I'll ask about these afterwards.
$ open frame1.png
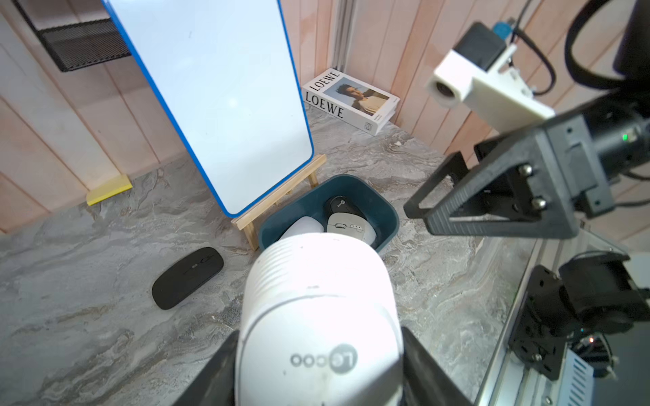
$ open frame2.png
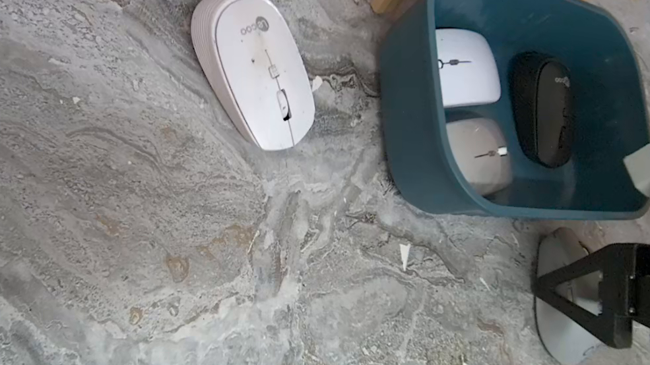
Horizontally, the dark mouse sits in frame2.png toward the right.
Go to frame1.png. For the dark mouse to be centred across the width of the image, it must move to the right.
